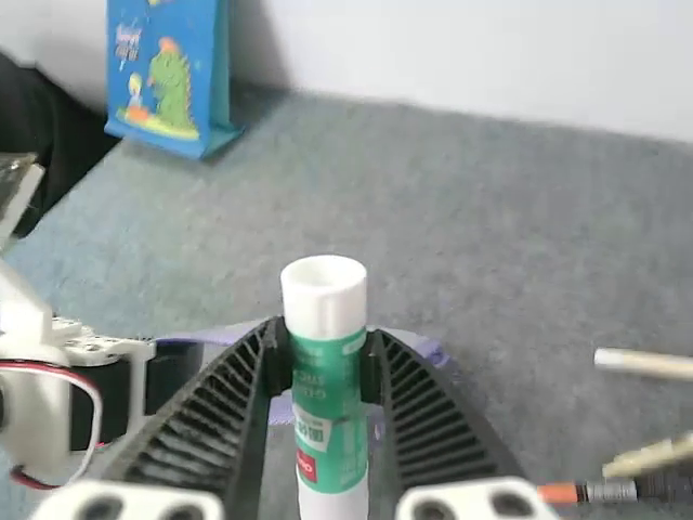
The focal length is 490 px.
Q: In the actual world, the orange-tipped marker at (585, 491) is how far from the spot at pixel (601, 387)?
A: about 7 cm
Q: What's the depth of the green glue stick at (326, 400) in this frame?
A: about 13 cm
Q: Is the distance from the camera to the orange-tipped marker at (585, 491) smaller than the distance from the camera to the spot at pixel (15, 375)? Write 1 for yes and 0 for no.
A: 0
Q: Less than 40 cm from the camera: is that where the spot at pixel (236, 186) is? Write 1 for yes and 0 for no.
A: 0
